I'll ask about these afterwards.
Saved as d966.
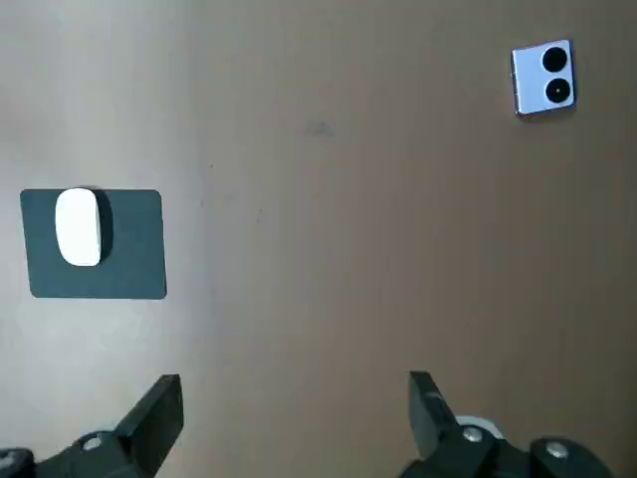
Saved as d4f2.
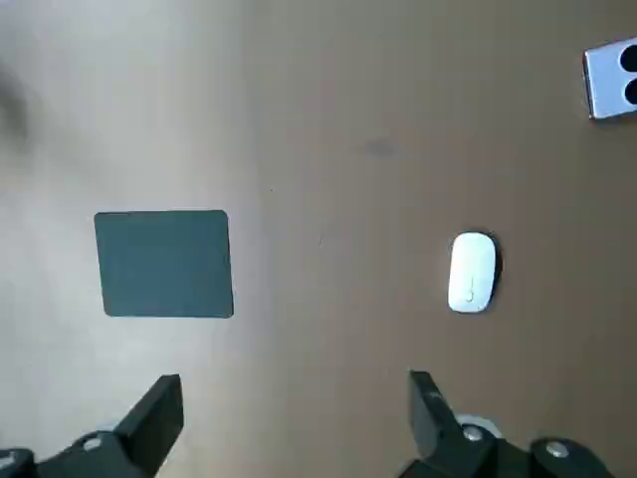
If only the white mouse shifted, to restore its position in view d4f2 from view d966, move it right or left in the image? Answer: Right
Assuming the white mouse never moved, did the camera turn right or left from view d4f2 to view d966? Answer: Right
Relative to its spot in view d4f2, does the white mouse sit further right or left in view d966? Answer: Left
